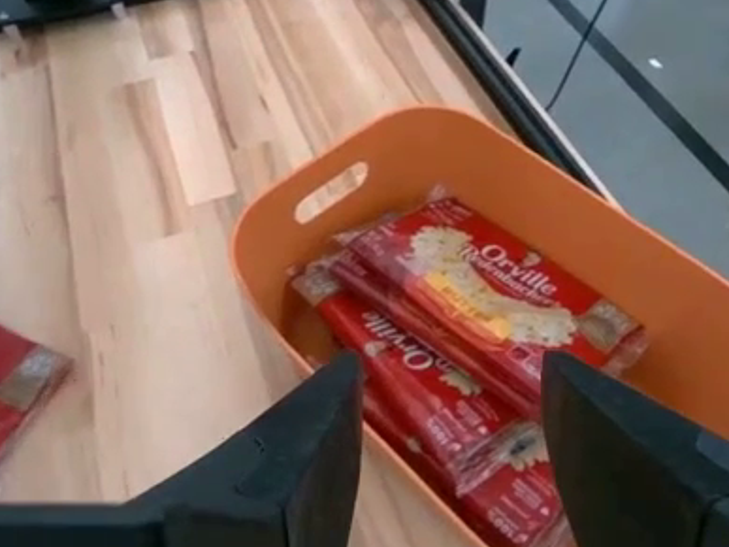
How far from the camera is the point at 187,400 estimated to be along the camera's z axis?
1.372 feet

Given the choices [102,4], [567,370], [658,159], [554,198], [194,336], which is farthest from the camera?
[658,159]

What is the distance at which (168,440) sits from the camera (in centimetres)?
40.2

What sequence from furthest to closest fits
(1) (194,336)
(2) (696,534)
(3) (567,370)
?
(1) (194,336), (3) (567,370), (2) (696,534)

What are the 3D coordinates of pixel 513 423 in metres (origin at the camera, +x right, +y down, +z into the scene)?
(0.084, 0.084, 0.341)

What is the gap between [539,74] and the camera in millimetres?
1985

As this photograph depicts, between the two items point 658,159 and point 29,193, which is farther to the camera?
point 658,159

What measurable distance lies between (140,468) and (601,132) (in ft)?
5.853

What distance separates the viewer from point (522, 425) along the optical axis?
0.341 m

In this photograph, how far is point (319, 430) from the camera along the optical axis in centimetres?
7.4

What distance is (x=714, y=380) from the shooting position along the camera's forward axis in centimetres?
33.3

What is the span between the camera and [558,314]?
1.198 ft

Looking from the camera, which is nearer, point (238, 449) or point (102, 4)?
point (238, 449)

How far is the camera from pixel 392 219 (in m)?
0.440

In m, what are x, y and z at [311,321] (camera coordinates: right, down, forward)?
(-0.036, 0.033, 0.426)

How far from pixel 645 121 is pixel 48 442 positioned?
1923 mm

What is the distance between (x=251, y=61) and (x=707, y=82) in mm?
1915

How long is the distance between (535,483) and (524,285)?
0.390 feet

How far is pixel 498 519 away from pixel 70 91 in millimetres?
546

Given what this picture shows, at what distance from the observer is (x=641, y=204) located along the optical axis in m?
1.680

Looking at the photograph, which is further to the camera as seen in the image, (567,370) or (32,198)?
(32,198)

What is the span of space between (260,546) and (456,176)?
39.2cm

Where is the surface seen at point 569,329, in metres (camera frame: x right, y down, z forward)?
(0.123, 0.033, 0.358)
